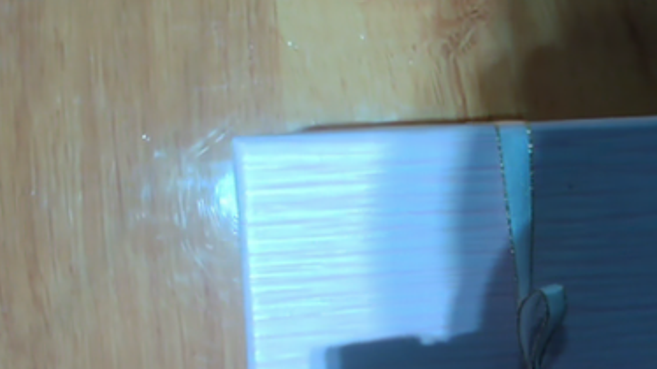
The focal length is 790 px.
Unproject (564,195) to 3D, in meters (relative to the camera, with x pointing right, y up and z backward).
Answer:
(0.057, -0.003, -0.187)

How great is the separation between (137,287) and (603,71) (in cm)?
19.9

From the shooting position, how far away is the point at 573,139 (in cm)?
18.7

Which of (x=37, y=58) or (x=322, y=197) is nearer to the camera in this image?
(x=322, y=197)

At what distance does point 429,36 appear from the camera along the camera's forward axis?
30.6 centimetres

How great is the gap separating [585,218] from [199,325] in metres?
0.177

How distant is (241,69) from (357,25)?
0.156 feet

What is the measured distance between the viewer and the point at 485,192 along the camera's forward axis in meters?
0.187

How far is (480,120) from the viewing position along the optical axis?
0.305 meters

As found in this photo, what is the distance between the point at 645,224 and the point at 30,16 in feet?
0.782

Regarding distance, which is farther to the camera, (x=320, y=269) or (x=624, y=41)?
(x=624, y=41)

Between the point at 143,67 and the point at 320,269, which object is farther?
the point at 143,67

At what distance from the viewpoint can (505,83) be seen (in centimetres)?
30.5

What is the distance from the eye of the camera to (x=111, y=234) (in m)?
0.315

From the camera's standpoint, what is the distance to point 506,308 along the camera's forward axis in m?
0.187

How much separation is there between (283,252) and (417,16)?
14.6 centimetres

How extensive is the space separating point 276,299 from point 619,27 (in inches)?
7.37

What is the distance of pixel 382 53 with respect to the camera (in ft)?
1.008

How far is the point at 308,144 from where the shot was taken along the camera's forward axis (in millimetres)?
191

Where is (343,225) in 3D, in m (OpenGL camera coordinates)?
(0.004, -0.010, -0.191)

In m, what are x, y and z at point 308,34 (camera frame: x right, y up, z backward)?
(-0.007, 0.057, -0.309)
